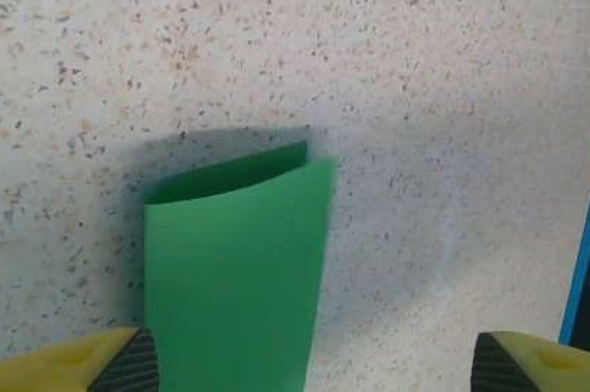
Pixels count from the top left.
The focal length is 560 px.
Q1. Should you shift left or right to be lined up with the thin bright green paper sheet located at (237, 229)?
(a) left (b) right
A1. (a) left

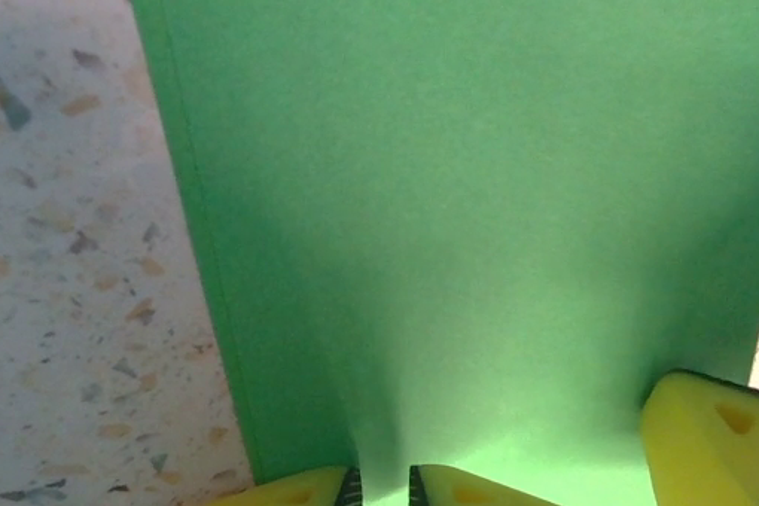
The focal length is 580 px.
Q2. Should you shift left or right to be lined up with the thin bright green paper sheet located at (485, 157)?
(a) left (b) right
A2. (b) right

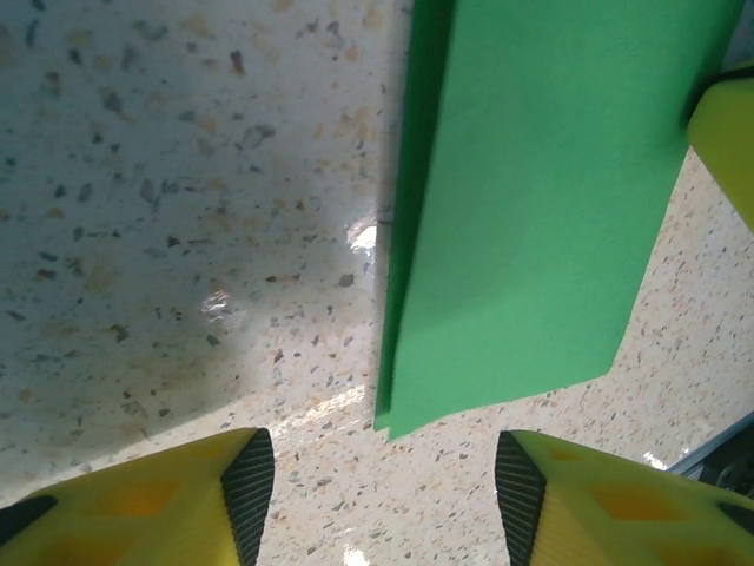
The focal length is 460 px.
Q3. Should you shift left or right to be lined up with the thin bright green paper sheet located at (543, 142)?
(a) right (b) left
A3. (a) right

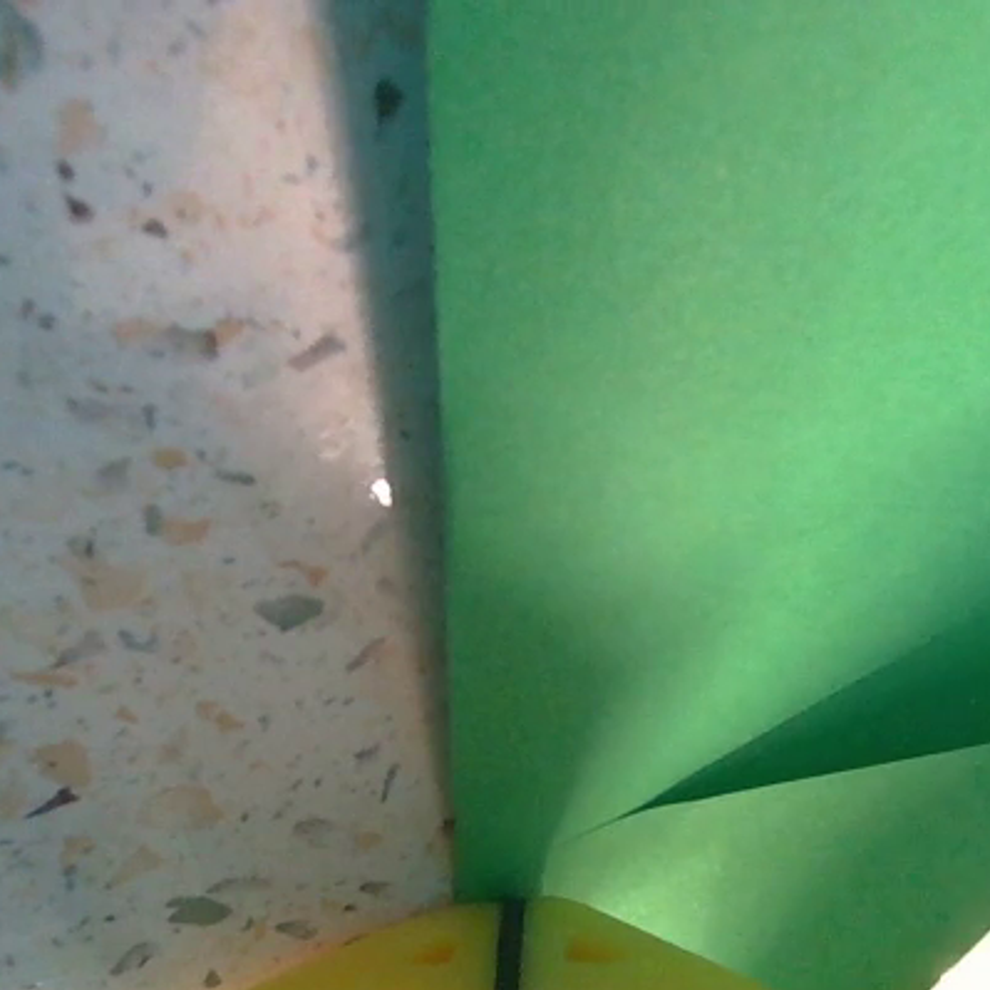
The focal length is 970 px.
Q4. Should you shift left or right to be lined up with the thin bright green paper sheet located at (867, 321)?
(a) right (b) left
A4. (a) right

